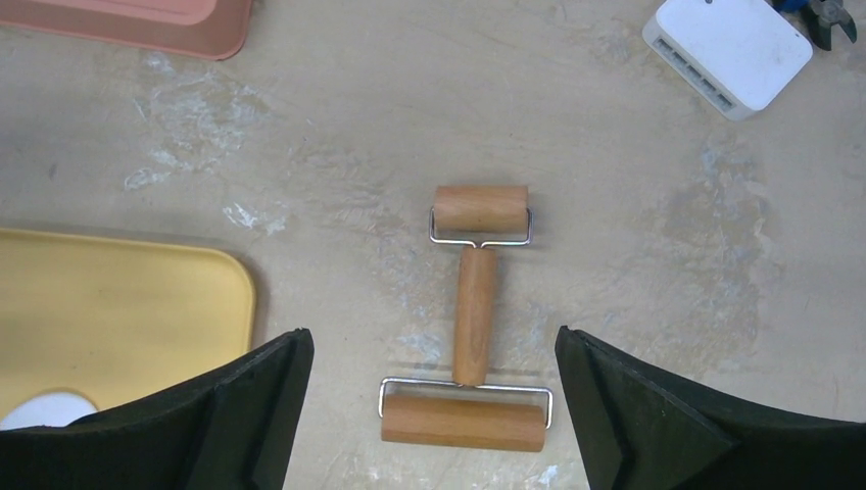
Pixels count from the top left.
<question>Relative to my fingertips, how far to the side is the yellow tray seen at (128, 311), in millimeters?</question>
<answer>left by 216 mm</answer>
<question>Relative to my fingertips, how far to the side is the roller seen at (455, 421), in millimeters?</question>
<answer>right by 11 mm</answer>
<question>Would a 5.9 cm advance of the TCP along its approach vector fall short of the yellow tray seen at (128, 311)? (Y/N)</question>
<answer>Y</answer>
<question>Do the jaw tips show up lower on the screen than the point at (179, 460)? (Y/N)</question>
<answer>N</answer>
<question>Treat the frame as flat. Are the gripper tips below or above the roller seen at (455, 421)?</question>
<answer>above</answer>
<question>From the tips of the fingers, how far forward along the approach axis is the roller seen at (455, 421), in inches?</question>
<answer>1.3 in</answer>
